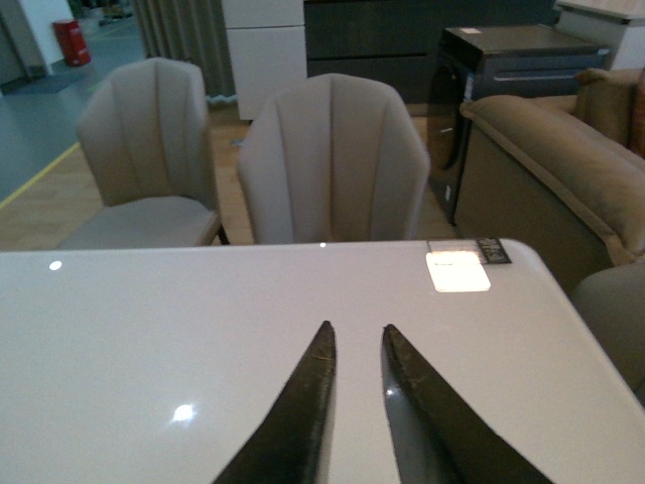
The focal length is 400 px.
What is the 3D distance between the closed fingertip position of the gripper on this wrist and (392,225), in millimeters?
939

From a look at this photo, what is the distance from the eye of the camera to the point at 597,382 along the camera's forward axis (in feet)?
1.683

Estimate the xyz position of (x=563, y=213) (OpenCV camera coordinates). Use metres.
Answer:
(0.687, -0.096, 1.135)

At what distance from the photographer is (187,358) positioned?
559 millimetres

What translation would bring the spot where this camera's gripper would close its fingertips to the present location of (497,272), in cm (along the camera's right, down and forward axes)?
(29.6, 2.3, 59.6)

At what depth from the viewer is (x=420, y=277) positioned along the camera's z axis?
0.692 meters

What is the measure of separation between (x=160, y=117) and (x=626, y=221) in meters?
1.338

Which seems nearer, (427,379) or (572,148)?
(427,379)

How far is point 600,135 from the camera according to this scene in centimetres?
127.2

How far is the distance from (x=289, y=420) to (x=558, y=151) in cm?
135.4

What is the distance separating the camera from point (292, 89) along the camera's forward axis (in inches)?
37.78

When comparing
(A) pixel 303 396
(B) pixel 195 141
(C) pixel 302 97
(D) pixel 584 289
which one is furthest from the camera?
(B) pixel 195 141

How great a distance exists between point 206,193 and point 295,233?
480 mm

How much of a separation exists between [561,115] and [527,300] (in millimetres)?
1078

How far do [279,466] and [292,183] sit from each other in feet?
3.254

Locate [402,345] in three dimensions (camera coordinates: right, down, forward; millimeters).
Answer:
(18, 22, 89)

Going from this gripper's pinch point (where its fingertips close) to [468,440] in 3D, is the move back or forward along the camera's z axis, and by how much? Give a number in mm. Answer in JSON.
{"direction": "back", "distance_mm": 37}

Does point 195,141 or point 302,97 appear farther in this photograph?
point 195,141

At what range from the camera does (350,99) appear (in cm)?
97.4

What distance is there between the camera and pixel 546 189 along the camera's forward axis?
3.970 ft

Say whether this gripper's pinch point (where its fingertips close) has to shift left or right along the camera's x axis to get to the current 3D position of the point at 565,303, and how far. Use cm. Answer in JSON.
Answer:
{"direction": "right", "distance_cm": 37.8}

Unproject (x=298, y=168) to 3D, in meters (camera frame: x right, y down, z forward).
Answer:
(-0.061, -0.197, 1.015)

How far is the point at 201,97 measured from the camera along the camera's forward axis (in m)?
1.259

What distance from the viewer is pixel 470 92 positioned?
1741 mm

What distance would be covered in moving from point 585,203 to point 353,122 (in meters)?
0.645

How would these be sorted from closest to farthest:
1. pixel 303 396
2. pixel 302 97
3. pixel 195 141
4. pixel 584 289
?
pixel 303 396, pixel 584 289, pixel 302 97, pixel 195 141

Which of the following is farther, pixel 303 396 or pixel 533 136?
pixel 533 136
